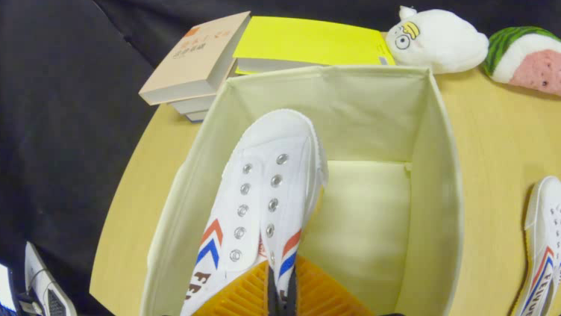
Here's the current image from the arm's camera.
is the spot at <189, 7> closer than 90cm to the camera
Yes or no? Yes
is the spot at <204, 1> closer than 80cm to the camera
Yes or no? Yes
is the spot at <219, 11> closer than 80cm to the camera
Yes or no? Yes
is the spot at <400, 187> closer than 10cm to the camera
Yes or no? No
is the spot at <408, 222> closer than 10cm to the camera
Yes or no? No
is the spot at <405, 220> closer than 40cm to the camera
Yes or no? Yes
